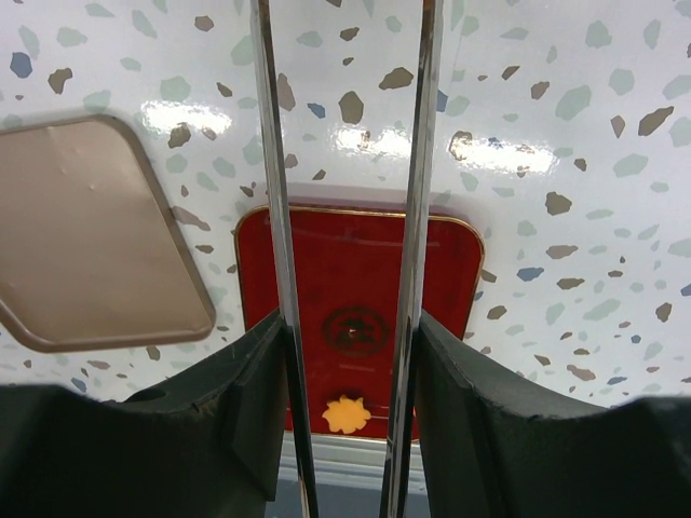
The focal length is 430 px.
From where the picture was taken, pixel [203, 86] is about 0.25 m away.
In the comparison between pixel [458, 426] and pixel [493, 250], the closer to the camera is pixel [458, 426].
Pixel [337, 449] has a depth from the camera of 0.45 m.
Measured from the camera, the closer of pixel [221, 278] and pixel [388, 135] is pixel [388, 135].
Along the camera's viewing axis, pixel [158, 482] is 0.05 m out.
